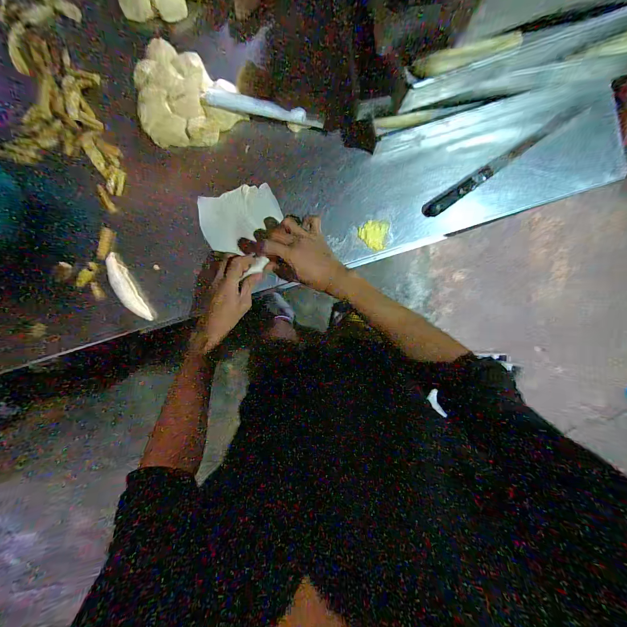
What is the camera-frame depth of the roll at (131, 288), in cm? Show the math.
Opposite edges: (108, 254), (151, 321)
Real size parallel to the image plane ≈ 14.2 cm
Size in the image = √((151 - 108)² + (321 - 254)²) = 80 px
Focal length ≈ 290 px
Depth = focal length · real size / size in the image = 290 · 14.2 / 80 = 51.5 cm
